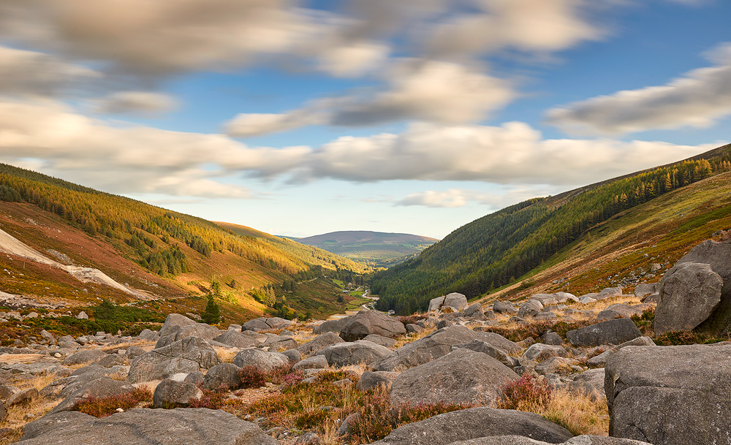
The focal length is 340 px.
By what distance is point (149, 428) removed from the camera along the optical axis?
896 centimetres

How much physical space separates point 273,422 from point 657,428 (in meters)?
10.8

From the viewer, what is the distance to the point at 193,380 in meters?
17.2

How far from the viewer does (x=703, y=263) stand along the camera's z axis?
19.1 metres

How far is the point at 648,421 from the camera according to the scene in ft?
21.1

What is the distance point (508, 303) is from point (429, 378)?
122 ft

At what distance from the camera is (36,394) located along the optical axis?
15906 millimetres

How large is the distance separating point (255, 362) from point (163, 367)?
5829 mm

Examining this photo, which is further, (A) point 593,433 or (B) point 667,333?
(B) point 667,333

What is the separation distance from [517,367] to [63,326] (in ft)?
216

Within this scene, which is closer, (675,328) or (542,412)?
(542,412)

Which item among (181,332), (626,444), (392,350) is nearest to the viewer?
(626,444)

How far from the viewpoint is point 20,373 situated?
73.5 feet

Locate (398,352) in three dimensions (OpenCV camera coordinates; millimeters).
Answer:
(1862, 7285, 18766)

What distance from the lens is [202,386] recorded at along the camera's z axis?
1688cm

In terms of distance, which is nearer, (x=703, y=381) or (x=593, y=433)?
(x=703, y=381)

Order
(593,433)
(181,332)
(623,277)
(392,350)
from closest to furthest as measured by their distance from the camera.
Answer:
(593,433) < (392,350) < (181,332) < (623,277)

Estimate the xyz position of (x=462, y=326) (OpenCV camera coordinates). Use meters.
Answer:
(6.33, 6.84, 21.92)

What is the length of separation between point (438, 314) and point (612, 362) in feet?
140

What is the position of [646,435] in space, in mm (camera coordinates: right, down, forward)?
(5313, 4035, 6336)

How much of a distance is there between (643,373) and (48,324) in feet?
233

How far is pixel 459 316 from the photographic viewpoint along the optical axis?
141 feet

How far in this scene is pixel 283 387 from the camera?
16.3 m
